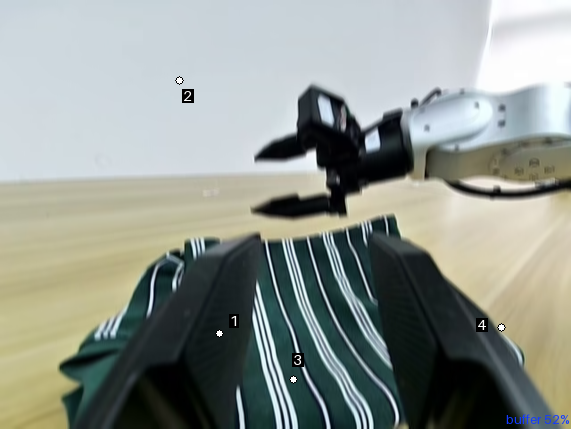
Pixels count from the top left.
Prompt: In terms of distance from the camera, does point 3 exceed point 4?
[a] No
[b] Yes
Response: [a]

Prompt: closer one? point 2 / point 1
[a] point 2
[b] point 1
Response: [b]

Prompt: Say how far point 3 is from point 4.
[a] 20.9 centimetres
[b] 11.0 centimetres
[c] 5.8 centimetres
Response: [a]

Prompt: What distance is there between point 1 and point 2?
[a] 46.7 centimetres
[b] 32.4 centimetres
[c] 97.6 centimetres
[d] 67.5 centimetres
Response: [d]

